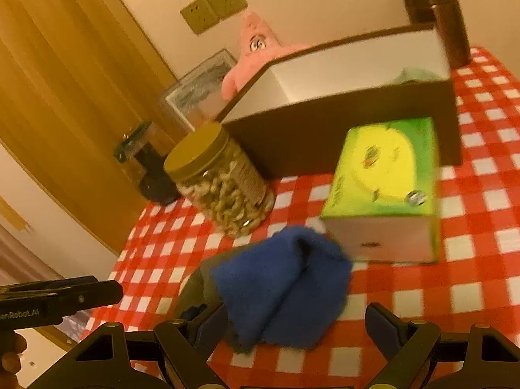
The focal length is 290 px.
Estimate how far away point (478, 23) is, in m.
0.42
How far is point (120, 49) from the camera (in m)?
0.53
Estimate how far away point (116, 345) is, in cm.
6.8
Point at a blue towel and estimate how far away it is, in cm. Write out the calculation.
Location: (283, 290)
Edges: (233, 323), (348, 260)
Size in the image = sqrt((348 - 233)^2 + (323 - 260)^2) = 131 px
Actual size: about 13.7 cm
Depth = focal length * actual size / size in the image = 290 * 13.7 / 131 = 30.3 cm
